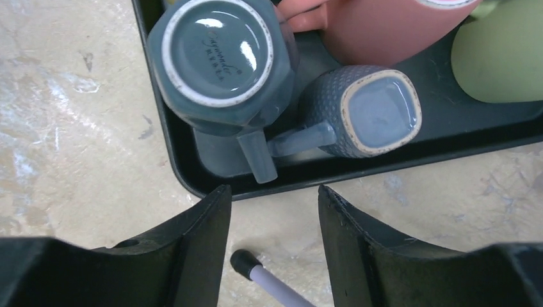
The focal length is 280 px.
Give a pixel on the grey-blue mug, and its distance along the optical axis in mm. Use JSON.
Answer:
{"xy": [220, 61], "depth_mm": 121}

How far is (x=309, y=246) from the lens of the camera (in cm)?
25.3

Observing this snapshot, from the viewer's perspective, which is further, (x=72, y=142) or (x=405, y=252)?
(x=72, y=142)

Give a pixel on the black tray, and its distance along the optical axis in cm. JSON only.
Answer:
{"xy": [422, 157], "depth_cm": 22.4}

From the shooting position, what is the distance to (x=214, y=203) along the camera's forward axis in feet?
0.37

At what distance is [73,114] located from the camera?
0.744 feet

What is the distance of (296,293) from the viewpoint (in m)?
0.20

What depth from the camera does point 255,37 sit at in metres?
0.12

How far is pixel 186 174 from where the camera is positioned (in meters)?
0.22

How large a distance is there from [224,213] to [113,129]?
0.16 meters

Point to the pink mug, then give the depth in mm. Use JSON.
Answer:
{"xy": [384, 26], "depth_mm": 146}

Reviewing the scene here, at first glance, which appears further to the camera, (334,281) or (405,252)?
(334,281)

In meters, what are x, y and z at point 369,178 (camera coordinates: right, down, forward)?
(0.082, 0.019, 0.246)

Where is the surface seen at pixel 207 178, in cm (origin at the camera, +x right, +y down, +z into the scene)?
(-5.8, 1.8, 23.2)

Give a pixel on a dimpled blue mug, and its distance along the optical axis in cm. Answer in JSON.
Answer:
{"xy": [378, 109], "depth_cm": 14.9}

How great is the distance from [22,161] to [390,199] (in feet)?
1.04

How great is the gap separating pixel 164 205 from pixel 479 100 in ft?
0.94

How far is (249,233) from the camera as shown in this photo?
24.8cm

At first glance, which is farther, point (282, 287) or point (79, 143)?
point (79, 143)

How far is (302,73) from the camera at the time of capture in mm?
229

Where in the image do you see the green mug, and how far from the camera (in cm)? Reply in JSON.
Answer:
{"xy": [500, 57], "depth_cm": 19.2}

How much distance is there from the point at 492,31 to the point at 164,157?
0.27 m
